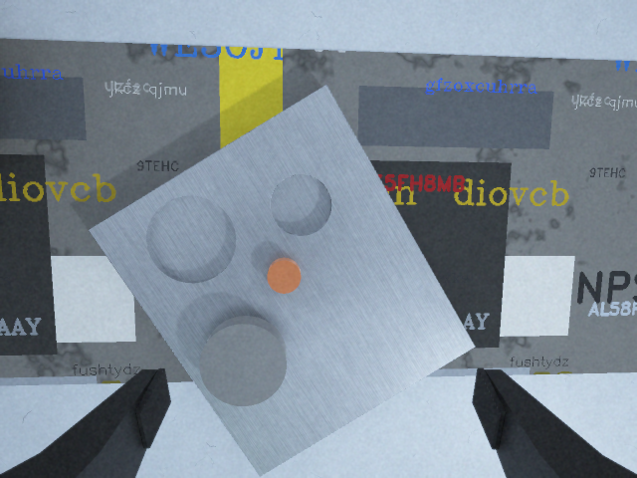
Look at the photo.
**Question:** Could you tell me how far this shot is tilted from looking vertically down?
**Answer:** 8°

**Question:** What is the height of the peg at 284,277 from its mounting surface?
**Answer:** 1 cm

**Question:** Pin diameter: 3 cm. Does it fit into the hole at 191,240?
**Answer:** yep

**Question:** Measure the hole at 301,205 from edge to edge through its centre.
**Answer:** 4 cm

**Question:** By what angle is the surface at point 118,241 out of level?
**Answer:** 0°

